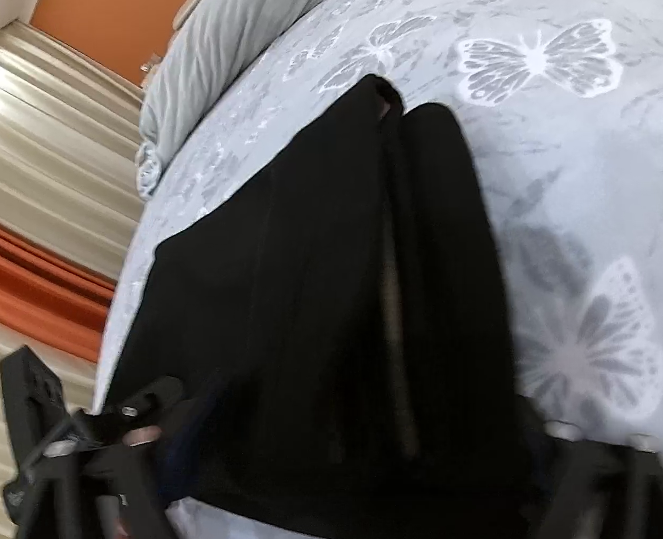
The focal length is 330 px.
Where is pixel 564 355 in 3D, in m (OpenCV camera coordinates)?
(0.074, 0.027, 0.083)

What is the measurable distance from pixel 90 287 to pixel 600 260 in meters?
1.669

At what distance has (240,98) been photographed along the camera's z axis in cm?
62.4

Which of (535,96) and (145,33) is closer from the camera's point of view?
(535,96)

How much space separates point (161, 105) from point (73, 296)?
94.3 cm

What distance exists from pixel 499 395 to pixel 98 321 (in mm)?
1611

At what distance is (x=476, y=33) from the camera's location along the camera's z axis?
0.176 meters

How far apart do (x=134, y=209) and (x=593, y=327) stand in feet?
6.534

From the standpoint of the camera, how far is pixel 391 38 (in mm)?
259

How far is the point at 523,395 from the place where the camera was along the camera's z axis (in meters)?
0.088

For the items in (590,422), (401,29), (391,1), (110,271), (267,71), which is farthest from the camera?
(110,271)

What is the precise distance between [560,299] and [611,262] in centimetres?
2.4

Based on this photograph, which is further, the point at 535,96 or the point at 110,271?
the point at 110,271

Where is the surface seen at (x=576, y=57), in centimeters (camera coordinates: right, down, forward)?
(13.0, -11.7, 11.2)

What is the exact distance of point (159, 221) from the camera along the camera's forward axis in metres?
0.661

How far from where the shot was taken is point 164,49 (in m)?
1.655

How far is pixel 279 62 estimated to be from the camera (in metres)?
0.539

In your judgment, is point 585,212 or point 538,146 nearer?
point 585,212

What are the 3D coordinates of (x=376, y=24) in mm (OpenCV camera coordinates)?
(48, -290, 307)

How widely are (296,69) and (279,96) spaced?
0.059 m

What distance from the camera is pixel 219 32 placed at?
698 mm

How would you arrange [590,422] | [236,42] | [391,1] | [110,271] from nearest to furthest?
[590,422] < [391,1] < [236,42] < [110,271]

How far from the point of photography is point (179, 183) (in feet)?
2.180
